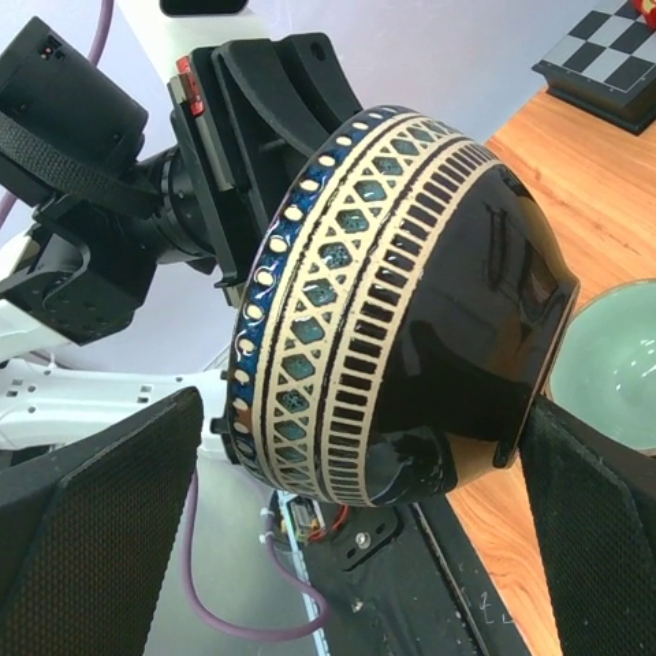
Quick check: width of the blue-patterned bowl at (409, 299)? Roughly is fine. 7 cm
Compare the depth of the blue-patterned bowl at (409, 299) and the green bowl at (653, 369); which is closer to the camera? The blue-patterned bowl
